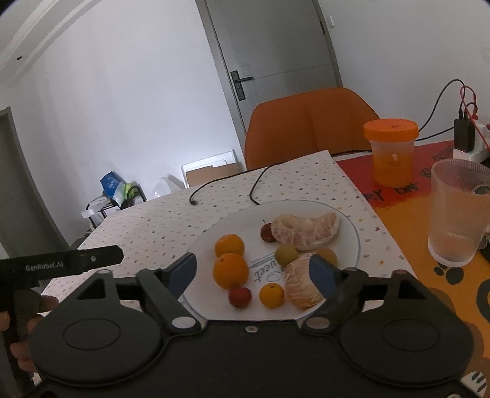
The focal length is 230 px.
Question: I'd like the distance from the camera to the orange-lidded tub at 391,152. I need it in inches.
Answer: About 12.6 in

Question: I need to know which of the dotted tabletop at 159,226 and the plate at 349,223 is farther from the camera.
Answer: The dotted tabletop

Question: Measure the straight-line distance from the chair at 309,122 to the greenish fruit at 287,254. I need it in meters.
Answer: About 0.599 m

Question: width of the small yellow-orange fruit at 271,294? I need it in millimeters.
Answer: About 25 mm

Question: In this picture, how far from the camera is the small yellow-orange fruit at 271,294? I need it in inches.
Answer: About 8.3 in

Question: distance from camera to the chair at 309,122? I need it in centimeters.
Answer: About 73.0 cm

